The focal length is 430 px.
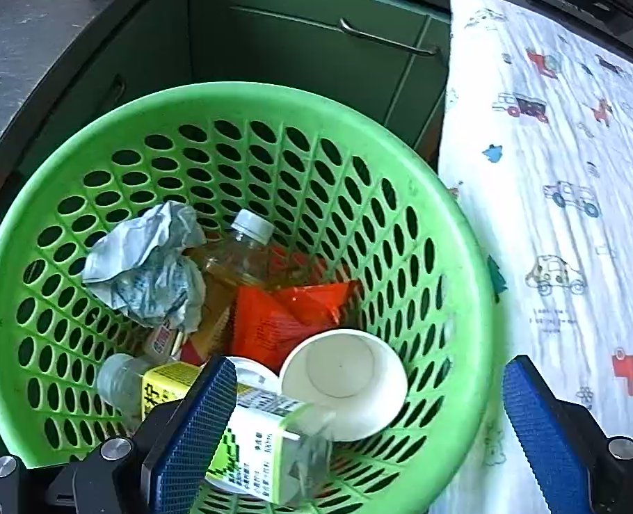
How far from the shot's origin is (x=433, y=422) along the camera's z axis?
0.196 m

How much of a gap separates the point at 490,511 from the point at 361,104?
55.7cm

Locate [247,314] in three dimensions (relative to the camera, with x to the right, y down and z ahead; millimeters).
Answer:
(-48, 39, 293)

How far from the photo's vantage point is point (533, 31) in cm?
35.8

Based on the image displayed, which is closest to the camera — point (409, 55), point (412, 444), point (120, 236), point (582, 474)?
point (582, 474)

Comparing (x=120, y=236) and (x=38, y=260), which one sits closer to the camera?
(x=38, y=260)

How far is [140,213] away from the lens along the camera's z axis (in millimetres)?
291

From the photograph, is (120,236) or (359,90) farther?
(359,90)

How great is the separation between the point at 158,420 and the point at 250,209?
0.848ft

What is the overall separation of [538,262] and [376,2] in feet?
1.259

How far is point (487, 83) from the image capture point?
0.313 metres

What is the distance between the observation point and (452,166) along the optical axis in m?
0.315

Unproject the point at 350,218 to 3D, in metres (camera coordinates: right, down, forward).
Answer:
(0.024, -0.027, 0.302)

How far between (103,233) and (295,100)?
157mm

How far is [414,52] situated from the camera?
0.487 metres

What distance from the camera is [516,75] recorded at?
316mm

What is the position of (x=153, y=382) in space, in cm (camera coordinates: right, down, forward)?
(-9.8, 7.4, 23.5)

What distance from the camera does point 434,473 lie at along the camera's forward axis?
0.551 feet

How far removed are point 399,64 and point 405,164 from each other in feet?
1.170

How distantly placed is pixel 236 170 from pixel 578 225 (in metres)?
0.245

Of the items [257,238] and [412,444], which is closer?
[412,444]

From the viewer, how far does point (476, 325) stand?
0.667ft

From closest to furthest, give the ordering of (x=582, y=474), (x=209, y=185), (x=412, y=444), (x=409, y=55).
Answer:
(x=582, y=474) < (x=412, y=444) < (x=209, y=185) < (x=409, y=55)
